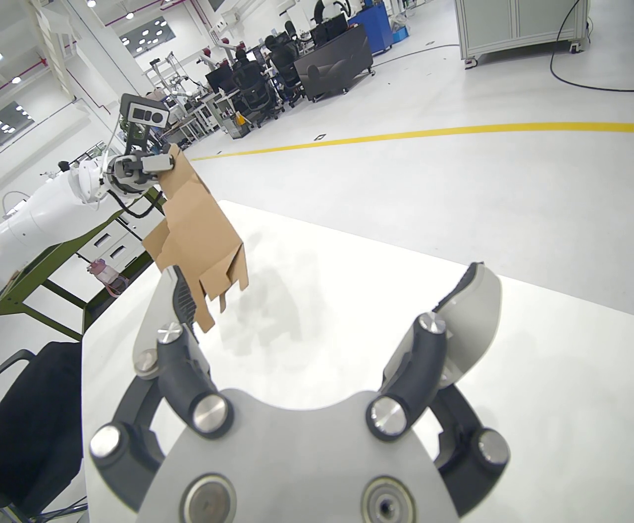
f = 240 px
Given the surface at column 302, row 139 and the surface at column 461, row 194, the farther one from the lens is the surface at column 302, row 139.
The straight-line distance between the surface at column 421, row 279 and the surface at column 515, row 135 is 163 cm.
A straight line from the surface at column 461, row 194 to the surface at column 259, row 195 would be 175 cm long.
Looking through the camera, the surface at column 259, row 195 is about 234 cm away.
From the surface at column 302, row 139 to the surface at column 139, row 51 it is 631 cm.
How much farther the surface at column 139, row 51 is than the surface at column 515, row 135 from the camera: 428 cm.
